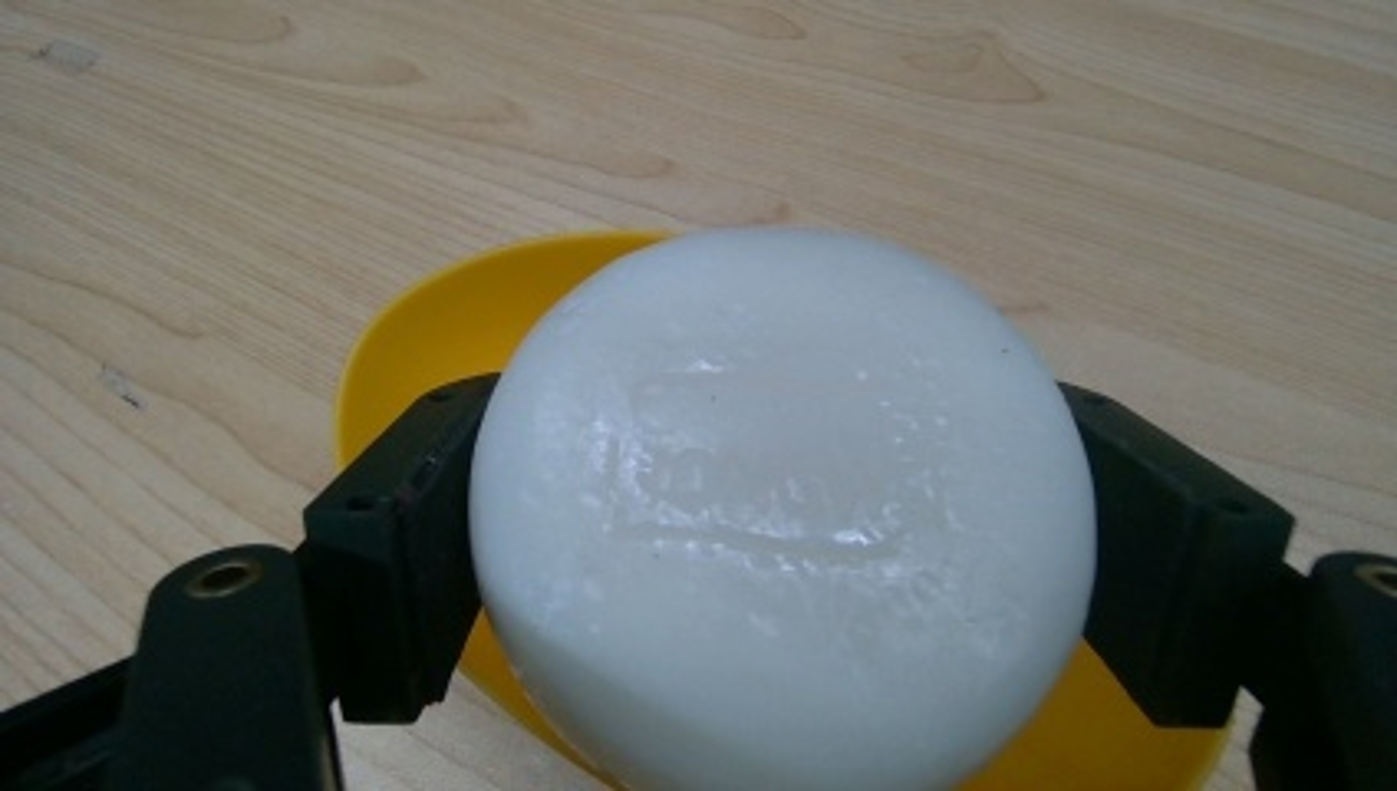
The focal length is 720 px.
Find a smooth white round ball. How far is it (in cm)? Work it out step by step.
Position in the image: (782, 519)
Endpoints: (472, 510), (1092, 510)
Apparent size = 1092 - 472 = 620 px
Physical size ≈ 6.4 cm
Distance from the camera = focal length * physical size / apparent size = 720 * 6.4 / 620 = 7.4 cm
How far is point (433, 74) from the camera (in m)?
0.208
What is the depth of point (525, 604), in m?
0.068
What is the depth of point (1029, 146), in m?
0.184
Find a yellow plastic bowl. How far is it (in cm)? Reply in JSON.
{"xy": [443, 337], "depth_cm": 11.9}
